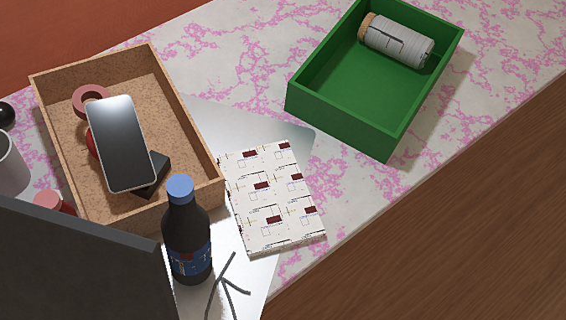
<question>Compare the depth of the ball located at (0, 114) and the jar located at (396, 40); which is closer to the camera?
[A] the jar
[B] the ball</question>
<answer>[B] the ball</answer>
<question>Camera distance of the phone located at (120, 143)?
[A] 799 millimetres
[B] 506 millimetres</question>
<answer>[A] 799 millimetres</answer>
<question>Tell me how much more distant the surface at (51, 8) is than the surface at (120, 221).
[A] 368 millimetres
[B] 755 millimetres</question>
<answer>[A] 368 millimetres</answer>
